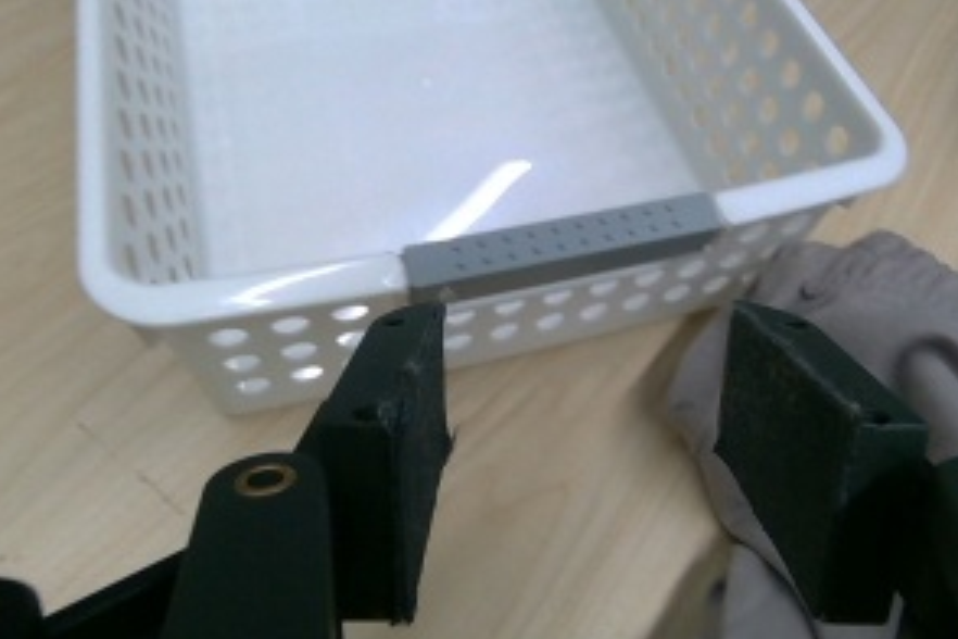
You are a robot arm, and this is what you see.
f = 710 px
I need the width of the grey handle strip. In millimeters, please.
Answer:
I'd say 15 millimeters.
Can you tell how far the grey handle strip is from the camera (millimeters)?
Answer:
About 163 millimeters from the camera.
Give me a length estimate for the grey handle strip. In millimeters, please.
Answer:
I'd guess 77 millimeters.
